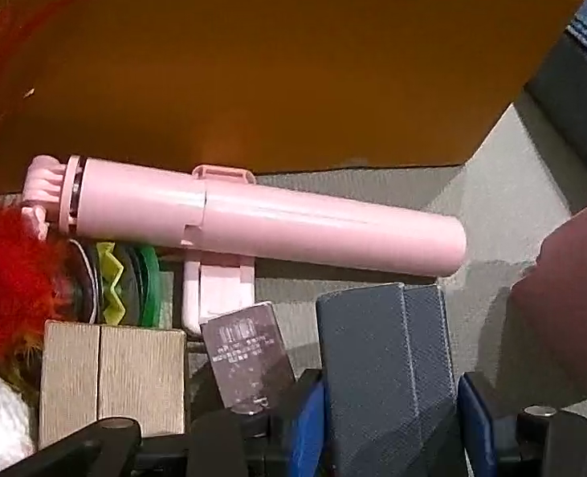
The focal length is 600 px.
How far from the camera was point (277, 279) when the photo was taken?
23.3 cm

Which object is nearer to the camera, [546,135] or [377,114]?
[377,114]

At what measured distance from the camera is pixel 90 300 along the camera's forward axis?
7.35 inches

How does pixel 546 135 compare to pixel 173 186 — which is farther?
pixel 546 135

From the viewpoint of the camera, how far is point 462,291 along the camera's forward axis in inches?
9.77

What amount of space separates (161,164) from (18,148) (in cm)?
5.8

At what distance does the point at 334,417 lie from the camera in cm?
13.4

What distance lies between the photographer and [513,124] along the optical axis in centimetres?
31.2

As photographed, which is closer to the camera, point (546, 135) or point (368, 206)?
point (368, 206)

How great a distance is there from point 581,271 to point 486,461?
126mm

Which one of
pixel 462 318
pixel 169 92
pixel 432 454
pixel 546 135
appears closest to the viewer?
pixel 432 454

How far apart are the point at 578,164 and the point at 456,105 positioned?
0.367 ft

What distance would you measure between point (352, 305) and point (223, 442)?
2.15 inches

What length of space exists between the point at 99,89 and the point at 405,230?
0.411 feet

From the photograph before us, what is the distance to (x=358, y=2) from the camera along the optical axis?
178mm

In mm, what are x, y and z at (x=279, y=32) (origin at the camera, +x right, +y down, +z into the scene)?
(-6, -65, 182)

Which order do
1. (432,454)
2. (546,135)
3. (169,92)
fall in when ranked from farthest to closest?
(546,135) > (169,92) > (432,454)

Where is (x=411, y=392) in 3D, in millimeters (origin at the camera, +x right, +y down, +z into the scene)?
(26, 35, 133)

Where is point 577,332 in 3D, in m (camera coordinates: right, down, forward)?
(0.112, 0.037, 0.217)

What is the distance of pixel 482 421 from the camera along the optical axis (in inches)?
4.32

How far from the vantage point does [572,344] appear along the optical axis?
0.22 metres

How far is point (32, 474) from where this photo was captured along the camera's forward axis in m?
0.08

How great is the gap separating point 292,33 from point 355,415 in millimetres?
119
